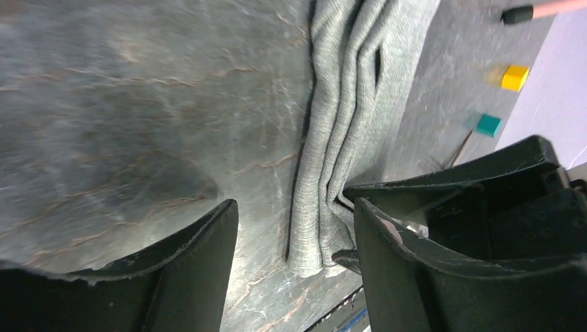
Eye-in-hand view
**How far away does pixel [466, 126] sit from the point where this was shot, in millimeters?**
417

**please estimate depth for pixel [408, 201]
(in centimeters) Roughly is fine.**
20

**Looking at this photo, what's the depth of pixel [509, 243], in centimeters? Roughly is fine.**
17

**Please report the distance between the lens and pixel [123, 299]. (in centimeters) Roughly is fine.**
5

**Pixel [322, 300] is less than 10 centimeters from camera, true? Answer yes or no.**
no

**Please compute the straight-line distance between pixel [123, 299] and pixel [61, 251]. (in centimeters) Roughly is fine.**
8

